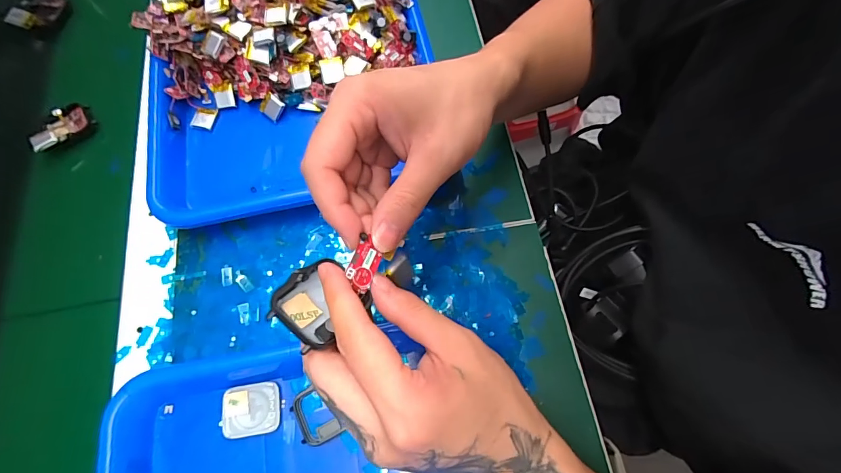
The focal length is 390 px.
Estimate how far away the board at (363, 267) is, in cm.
20.1
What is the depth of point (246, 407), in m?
0.27
